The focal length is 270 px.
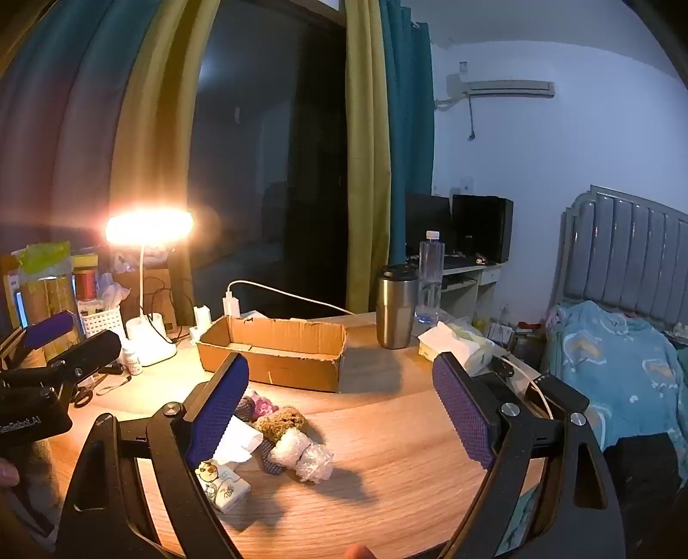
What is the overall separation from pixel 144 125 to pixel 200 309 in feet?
1.688

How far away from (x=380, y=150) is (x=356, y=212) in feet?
0.993

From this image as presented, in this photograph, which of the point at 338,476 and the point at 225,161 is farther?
the point at 225,161

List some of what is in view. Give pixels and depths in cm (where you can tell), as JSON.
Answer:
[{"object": "bubble wrap", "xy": [307, 456], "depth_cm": 23.6}, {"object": "bed", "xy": [619, 357]}, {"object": "sponge", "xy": [282, 419], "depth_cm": 29.2}, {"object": "box", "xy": [275, 353]}, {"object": "tissue pack", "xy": [222, 484], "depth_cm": 19.3}]

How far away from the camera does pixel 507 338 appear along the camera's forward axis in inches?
70.46

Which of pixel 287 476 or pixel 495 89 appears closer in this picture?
pixel 287 476

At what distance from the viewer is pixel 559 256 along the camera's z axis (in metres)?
1.454

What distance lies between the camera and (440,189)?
6.677 ft

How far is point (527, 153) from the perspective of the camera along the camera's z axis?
147.6cm

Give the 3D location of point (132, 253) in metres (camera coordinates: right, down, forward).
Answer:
(-0.511, -0.067, 0.503)

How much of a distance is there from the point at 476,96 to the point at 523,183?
2.800ft

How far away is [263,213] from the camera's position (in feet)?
3.372

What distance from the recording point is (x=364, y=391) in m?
0.405

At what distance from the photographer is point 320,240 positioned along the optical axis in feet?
3.937

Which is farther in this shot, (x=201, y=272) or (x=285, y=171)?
(x=285, y=171)

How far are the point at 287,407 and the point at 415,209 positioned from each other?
1.471m

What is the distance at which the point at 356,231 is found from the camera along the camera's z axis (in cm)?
107.3

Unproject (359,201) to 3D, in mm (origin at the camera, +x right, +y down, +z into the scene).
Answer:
(77, -324, 1046)
